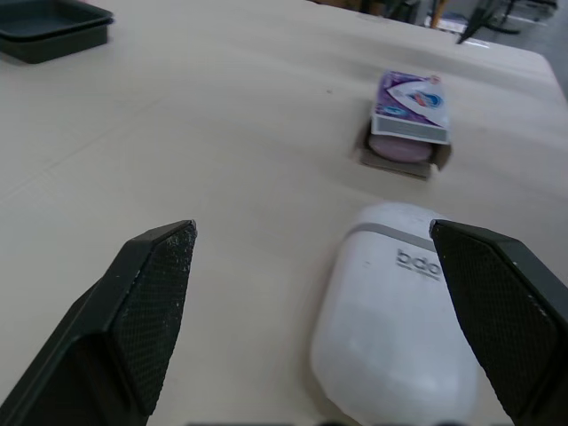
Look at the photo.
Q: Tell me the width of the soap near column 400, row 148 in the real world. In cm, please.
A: 1.8 cm.
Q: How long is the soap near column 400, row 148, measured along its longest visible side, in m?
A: 0.047 m.
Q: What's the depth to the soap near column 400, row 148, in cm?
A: 26.1 cm.
